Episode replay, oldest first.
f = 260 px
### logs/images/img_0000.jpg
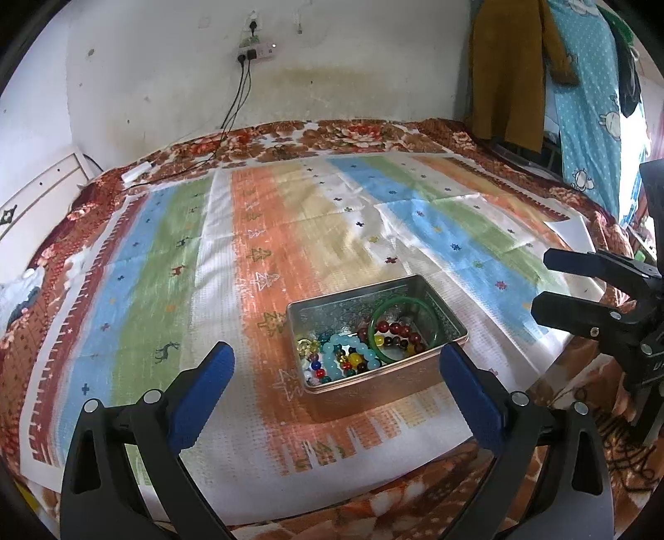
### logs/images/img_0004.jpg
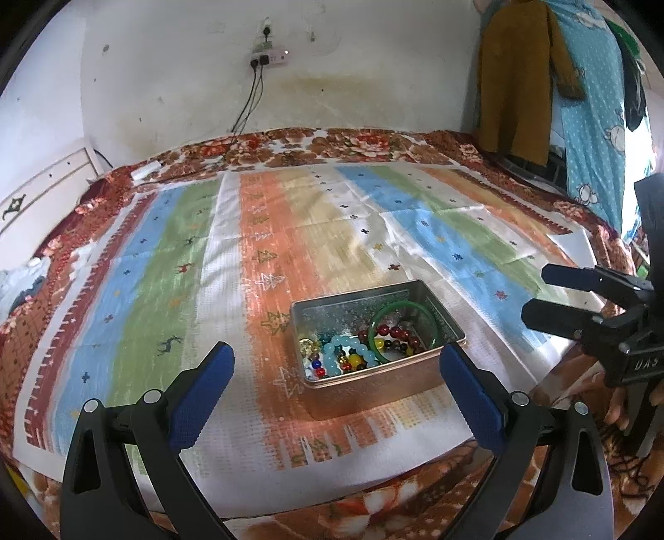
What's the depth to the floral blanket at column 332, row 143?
roughly 38.6 in
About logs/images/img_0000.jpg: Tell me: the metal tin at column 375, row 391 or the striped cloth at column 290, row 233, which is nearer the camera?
the metal tin
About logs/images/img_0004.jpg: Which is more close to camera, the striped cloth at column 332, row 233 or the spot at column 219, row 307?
the spot at column 219, row 307
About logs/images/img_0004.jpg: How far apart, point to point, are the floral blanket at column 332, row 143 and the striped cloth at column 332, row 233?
roughly 27.6 in
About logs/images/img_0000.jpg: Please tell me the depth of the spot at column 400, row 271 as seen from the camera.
roughly 14.2 in
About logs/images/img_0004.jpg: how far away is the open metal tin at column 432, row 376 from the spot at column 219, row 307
roughly 10.3 in
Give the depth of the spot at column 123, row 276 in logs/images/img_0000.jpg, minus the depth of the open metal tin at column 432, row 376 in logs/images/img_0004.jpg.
5.2 in
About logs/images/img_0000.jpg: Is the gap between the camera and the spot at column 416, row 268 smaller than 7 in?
no
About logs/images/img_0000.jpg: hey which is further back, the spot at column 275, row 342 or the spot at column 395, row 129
the spot at column 395, row 129
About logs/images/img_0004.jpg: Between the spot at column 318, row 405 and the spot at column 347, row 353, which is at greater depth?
the spot at column 347, row 353
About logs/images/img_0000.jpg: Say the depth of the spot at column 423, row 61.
roughly 36.6 in
